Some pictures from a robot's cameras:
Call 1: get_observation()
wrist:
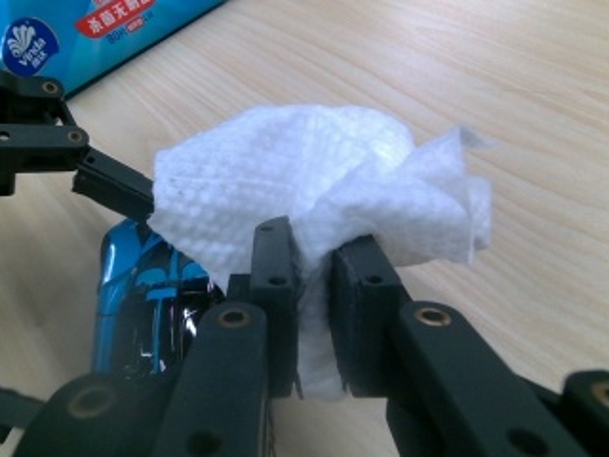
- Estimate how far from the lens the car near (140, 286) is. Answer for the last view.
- 15.7 centimeters.
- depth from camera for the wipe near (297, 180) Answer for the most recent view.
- 9.4 centimeters.
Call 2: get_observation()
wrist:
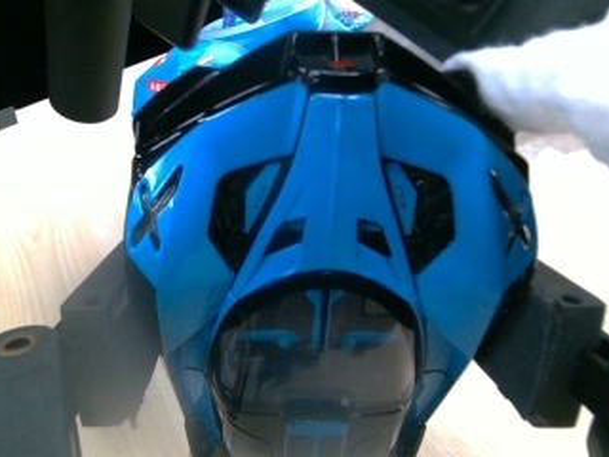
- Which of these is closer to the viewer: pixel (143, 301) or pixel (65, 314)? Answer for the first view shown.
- Pixel (143, 301).
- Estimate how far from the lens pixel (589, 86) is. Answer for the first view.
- 22.6 centimeters.
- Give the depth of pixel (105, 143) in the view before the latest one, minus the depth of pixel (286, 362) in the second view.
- 17.1 centimeters.
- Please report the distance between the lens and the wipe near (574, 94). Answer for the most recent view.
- 7.3 centimeters.
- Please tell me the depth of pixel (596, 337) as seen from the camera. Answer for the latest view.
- 7.2 centimeters.
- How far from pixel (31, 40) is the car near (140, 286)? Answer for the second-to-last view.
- 18.4 centimeters.
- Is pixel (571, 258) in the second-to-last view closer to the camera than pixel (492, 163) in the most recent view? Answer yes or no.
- No.
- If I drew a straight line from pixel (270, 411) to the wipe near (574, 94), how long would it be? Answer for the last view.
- 7.5 centimeters.
